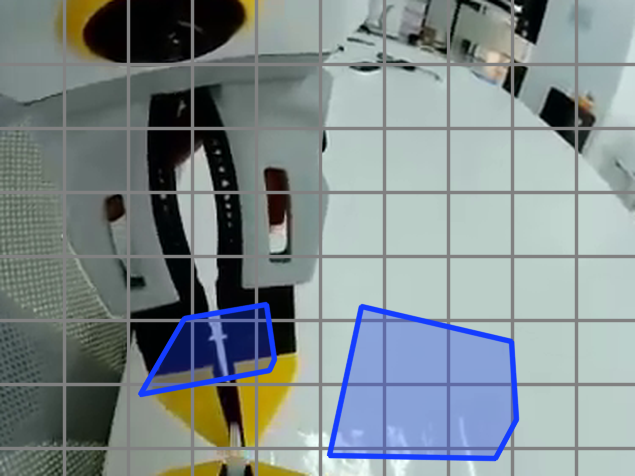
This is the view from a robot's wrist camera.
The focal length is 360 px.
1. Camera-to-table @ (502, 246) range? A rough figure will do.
15 in.
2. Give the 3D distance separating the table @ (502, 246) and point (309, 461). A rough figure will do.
13 in.
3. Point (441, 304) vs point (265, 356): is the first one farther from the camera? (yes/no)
Yes.
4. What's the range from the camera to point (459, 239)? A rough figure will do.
14 in.
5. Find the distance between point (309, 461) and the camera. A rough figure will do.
6 in.
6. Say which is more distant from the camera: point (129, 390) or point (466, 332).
Point (466, 332).
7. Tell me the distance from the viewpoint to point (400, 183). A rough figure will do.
16 in.
